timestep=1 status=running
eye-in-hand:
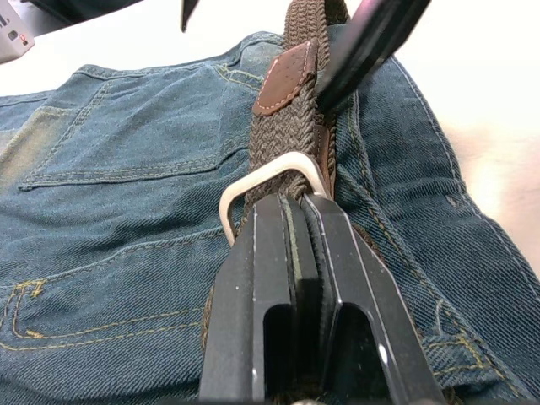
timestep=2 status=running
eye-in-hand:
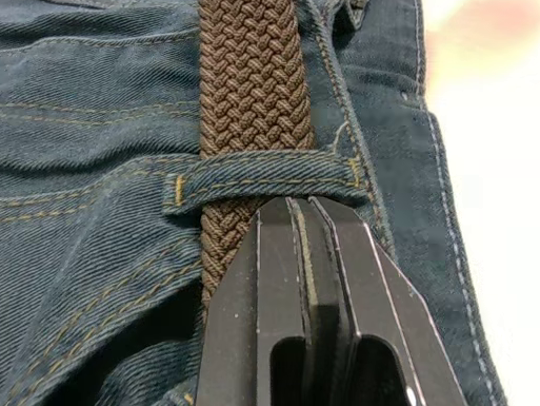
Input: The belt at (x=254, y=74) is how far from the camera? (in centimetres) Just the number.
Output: 11
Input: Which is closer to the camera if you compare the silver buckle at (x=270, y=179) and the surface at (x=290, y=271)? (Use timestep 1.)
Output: surface at (x=290, y=271)
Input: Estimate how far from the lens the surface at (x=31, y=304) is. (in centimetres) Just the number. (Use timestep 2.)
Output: 12
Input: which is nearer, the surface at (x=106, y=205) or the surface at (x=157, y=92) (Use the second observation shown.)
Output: surface at (x=106, y=205)
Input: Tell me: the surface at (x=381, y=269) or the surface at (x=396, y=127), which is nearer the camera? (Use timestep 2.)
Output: surface at (x=381, y=269)
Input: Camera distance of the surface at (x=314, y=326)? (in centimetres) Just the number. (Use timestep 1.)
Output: 6
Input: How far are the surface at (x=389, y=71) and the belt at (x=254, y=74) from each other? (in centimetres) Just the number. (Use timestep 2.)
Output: 8
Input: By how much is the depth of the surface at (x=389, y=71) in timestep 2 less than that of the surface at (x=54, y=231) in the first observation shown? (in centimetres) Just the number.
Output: 5
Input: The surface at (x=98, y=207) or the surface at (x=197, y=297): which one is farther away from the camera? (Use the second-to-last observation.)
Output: surface at (x=98, y=207)
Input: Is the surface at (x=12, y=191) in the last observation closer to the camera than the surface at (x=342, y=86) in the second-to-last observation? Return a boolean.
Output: False
